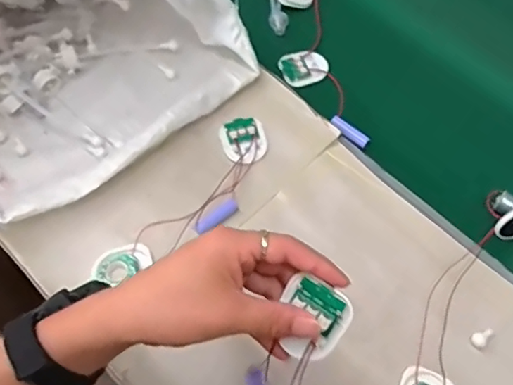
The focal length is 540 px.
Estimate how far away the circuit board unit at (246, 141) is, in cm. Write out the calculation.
Endpoints: (220, 141), (267, 141)
True span ≈ 5.2 cm
Apparent span = 267 − 220 = 47 px
Distance = focal length × true span / apparent span = 540 × 5.2 / 47 = 59.7 cm
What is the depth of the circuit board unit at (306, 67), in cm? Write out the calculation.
Endpoints: (277, 67), (329, 67)
True span ≈ 6.4 cm
Apparent span = 329 − 277 = 52 px
Distance = focal length × true span / apparent span = 540 × 6.4 / 52 = 66.5 cm
